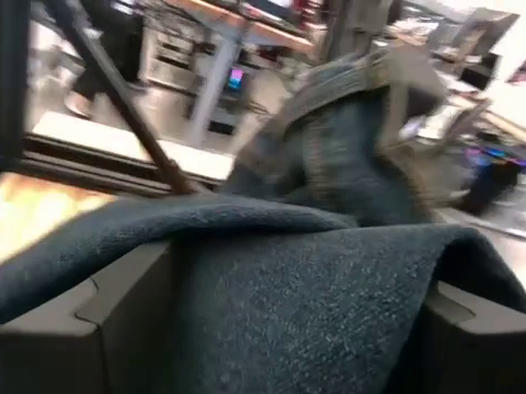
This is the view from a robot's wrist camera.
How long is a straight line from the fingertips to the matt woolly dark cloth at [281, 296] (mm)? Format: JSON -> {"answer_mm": 30}
